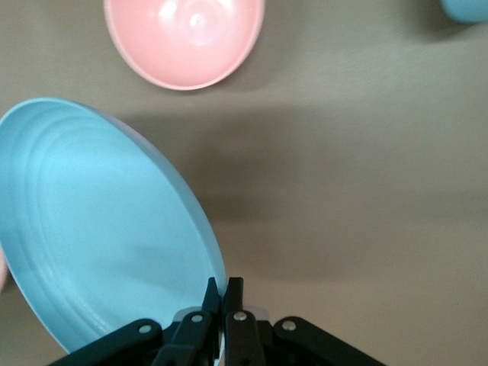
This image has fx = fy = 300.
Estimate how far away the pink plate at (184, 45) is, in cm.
27.0
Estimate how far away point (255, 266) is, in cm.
36.5
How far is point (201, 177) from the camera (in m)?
0.344
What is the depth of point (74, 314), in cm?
22.7
